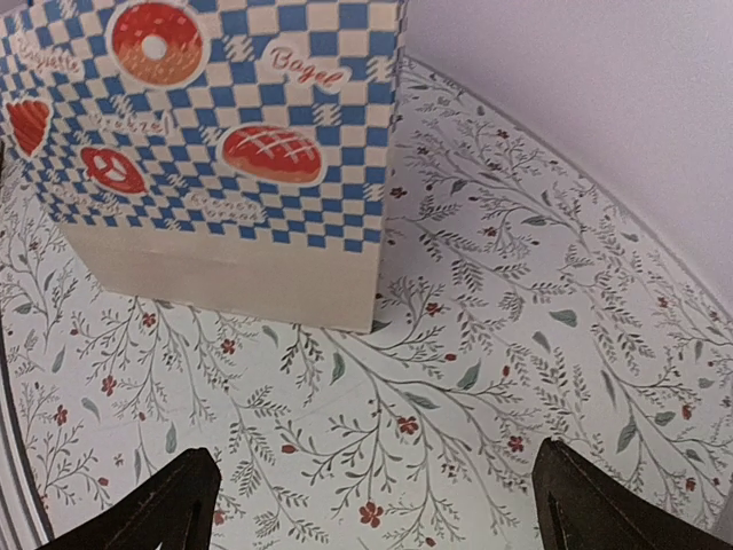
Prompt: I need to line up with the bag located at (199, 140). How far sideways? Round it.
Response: That's 3 in to the left.

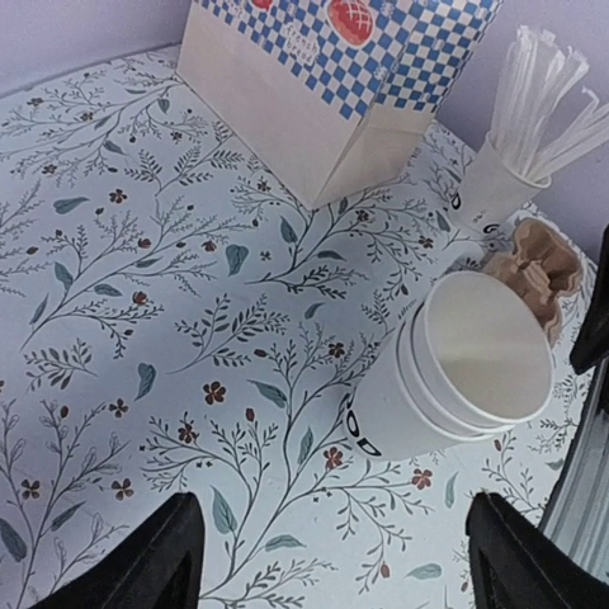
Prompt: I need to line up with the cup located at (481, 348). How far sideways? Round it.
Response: That's 4 in to the right.

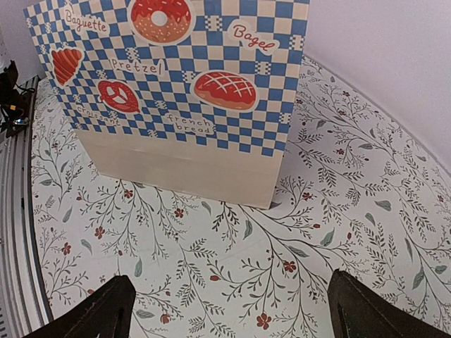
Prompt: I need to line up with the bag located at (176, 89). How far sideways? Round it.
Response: That's 2 in to the left.

